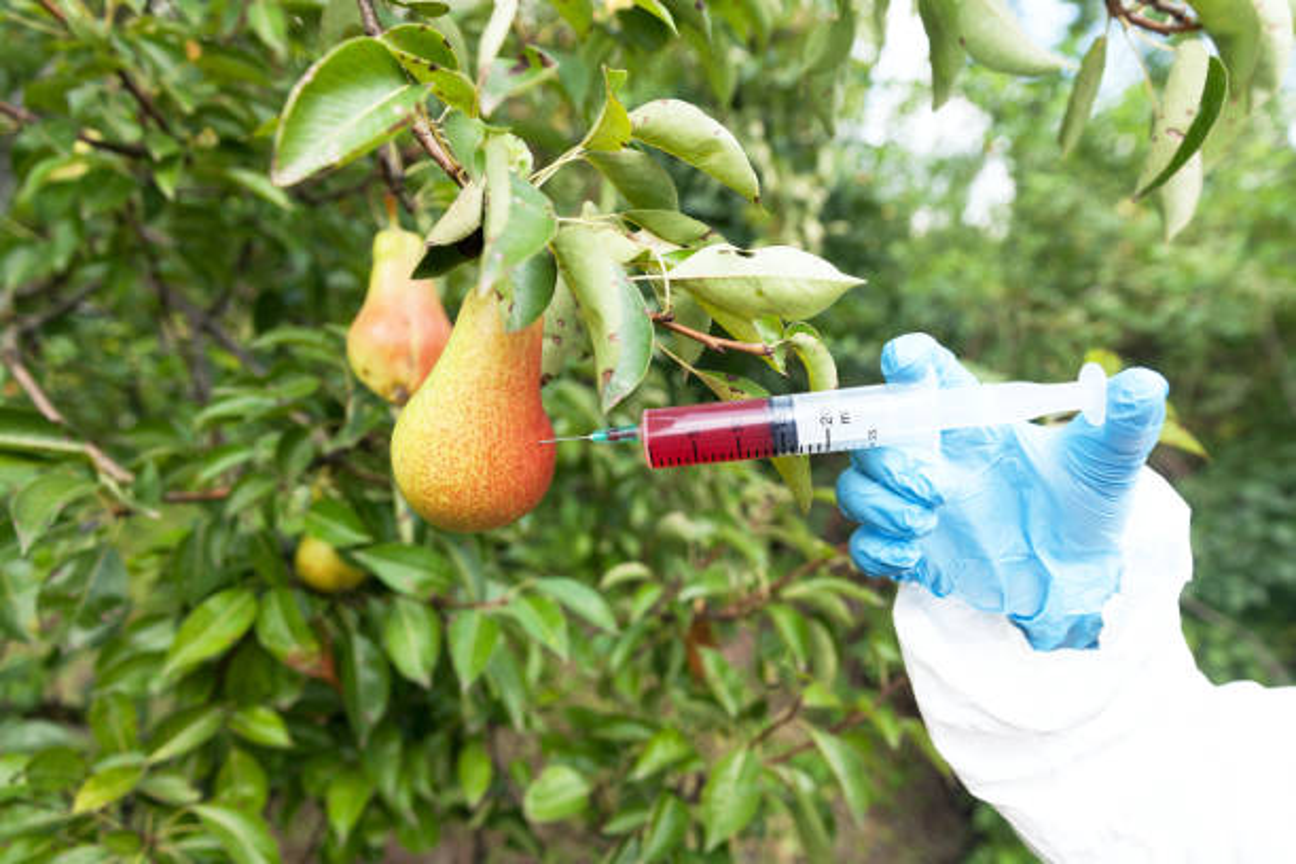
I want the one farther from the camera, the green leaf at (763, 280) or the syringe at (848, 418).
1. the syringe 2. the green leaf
1
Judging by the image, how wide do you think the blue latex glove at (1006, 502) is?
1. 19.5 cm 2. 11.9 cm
2
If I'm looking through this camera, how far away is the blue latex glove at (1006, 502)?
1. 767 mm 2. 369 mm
2
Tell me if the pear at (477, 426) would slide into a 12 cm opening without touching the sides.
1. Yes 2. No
1
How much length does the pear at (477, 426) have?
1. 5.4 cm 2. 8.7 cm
2
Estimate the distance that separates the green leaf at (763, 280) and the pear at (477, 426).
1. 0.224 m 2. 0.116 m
2
